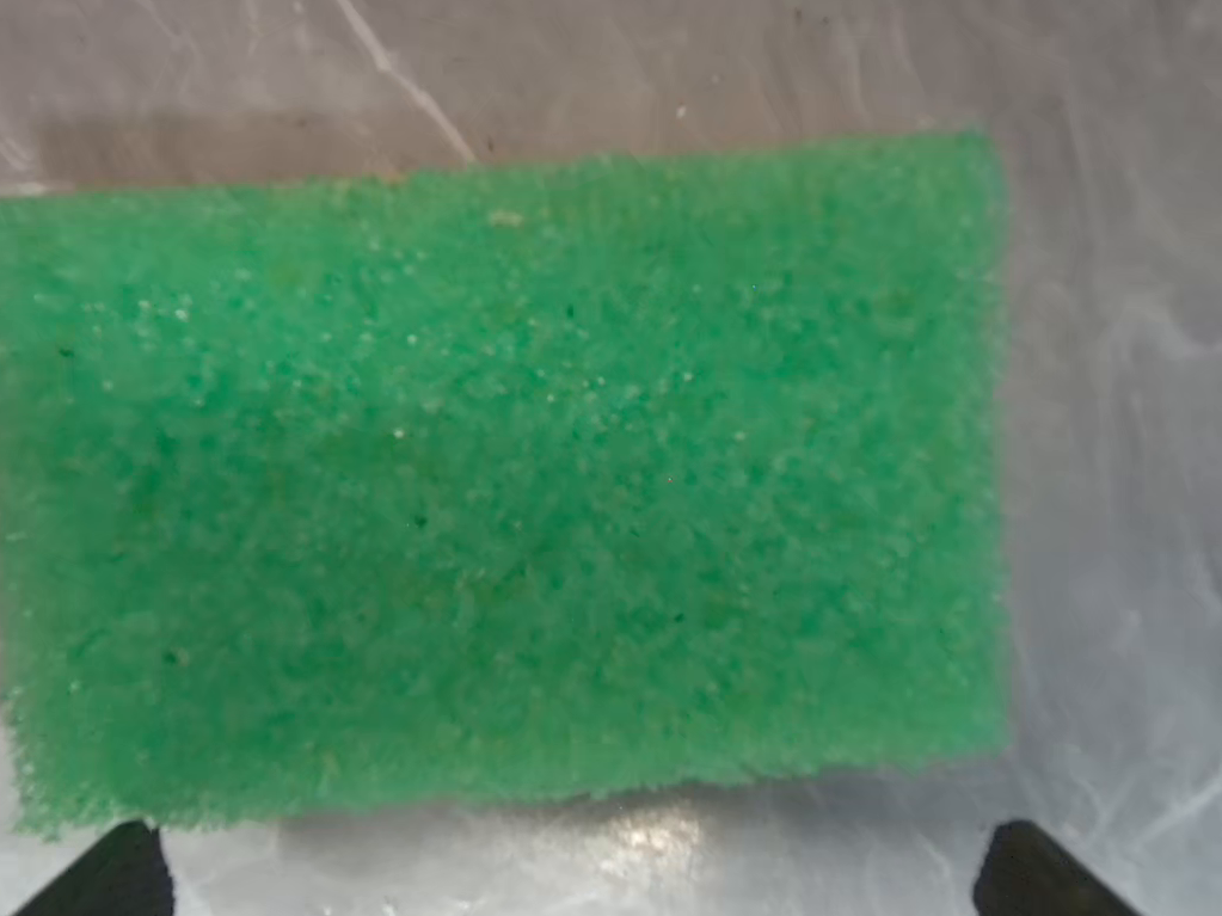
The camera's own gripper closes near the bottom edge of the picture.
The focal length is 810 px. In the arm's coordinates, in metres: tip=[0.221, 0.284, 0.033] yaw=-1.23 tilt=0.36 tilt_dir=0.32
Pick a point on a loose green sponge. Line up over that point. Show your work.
Loose green sponge: pixel (474, 479)
Where the gripper would land: (574, 768)
Gap right in the picture ≈ -0.013 m
Gap up in the picture ≈ 0.039 m
Picture right, in the arm's axes = (cos(yaw), sin(yaw)) = (cos(-1.23), sin(-1.23)) = (0.334, -0.942)
Picture up, in the arm's axes = (-sin(yaw), cos(yaw)) = (0.942, 0.334)
Move = gap right * picture right + gap up * picture up = -0.013 * (0.334, -0.942) + 0.039 * (0.942, 0.334) = (0.032, 0.025) m
Target = tip + move = (0.221, 0.284) + (0.032, 0.025) = (0.253, 0.309) m
Distance to move = sqrt(0.032^2 + 0.025^2) = 0.041 m
Lined up before the move (within 0.02 m)? 0.041 >= 0.02, so no
